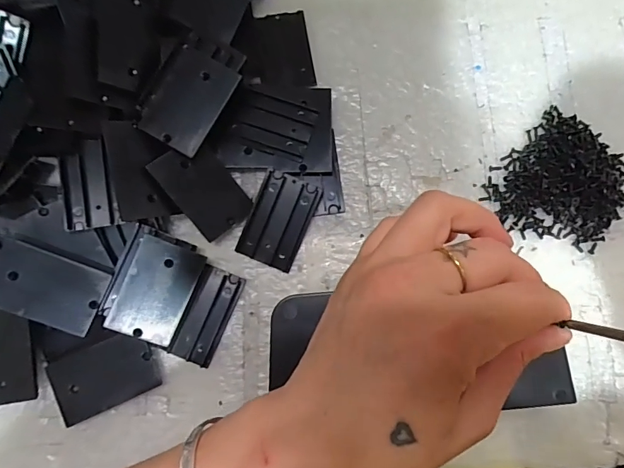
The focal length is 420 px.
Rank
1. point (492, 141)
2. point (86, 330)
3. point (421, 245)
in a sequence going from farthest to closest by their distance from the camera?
point (492, 141), point (86, 330), point (421, 245)

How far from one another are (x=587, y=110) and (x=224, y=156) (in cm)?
23.8

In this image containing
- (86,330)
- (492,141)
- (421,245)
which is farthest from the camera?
(492,141)

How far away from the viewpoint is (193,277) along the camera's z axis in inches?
9.80

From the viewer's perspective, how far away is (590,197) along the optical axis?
24.9 cm

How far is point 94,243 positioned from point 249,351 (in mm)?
107

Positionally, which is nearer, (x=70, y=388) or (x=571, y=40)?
(x=70, y=388)

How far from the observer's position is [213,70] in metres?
0.243

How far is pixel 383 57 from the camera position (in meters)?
0.277

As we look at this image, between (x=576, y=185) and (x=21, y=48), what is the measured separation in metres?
0.338

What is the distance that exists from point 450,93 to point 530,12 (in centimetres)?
8.4

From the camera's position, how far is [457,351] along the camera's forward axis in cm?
12.3

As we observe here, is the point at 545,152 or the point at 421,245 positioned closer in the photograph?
the point at 421,245

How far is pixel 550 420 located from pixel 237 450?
0.186 metres

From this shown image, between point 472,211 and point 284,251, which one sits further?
point 284,251

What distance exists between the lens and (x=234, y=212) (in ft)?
0.858

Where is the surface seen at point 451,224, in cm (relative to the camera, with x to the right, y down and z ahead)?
(5.6, -0.4, 16.2)

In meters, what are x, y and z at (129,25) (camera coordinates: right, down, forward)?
(-0.104, -0.120, 0.249)

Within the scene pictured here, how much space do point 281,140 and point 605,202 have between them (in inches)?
8.11

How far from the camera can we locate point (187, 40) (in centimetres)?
25.0

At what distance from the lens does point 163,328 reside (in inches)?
9.70

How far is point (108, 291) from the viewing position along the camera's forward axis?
24.1cm

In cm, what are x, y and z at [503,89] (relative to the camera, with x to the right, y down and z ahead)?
(12.9, -9.8, 27.2)
